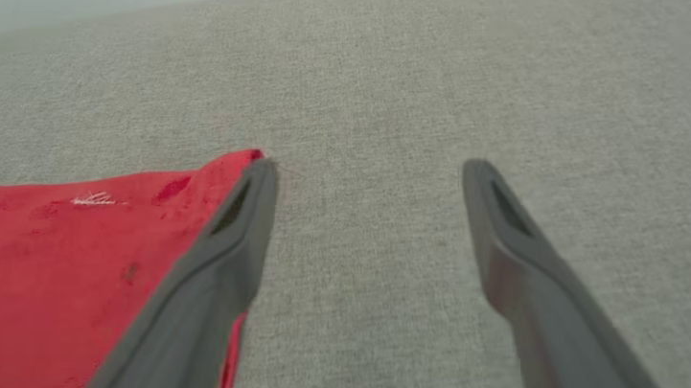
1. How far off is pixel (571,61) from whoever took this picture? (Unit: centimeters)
24.0
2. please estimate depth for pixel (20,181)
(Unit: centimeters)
23.9
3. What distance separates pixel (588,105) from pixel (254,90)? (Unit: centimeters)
17.4
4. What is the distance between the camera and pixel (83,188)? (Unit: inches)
8.8
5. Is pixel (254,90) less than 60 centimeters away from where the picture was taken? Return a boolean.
True
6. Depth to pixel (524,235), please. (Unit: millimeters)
85
